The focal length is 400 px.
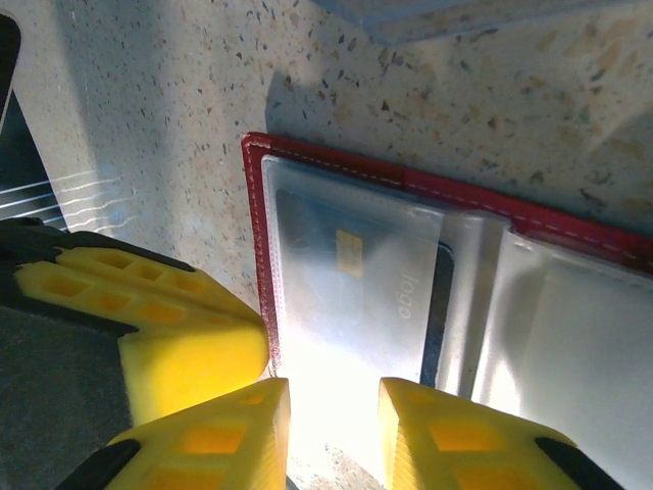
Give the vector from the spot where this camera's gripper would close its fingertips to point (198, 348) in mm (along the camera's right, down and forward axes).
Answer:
(-33, -11, 3)

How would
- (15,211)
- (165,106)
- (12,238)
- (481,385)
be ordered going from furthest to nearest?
1. (15,211)
2. (165,106)
3. (12,238)
4. (481,385)

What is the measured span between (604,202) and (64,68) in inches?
12.33

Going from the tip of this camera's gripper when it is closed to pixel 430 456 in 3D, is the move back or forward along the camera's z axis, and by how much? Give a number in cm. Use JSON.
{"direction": "back", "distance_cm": 3.5}

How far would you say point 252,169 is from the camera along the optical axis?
0.128m

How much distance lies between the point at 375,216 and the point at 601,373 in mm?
49

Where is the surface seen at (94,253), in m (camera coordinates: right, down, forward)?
(-0.070, 0.001, 0.120)

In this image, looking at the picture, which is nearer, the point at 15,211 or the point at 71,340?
the point at 71,340

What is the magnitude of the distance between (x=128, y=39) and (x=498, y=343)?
18.6 centimetres

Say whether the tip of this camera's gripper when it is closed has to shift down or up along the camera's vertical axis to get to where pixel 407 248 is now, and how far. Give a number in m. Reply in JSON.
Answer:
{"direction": "up", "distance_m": 0.035}

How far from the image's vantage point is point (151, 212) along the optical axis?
0.235 meters

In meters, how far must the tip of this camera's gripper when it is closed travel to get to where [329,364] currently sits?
0.031

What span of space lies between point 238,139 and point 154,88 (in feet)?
0.208

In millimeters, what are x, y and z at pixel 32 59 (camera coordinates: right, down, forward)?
(-240, -153, 320)

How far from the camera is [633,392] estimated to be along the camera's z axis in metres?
0.061

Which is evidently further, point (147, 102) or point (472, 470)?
point (147, 102)

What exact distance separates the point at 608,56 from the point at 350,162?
0.055m

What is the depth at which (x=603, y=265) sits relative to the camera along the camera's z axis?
6.0 centimetres

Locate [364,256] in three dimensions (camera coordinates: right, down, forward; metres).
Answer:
(0.009, 0.002, 0.094)

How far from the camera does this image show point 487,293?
75 millimetres

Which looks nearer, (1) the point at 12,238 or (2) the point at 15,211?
(1) the point at 12,238

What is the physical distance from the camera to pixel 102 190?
306 mm

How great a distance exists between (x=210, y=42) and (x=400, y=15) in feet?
0.243

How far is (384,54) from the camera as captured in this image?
8.1 centimetres

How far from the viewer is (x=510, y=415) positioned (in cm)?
6.9

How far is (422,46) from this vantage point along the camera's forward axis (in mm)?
75

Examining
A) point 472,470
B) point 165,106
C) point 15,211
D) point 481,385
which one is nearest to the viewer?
point 472,470
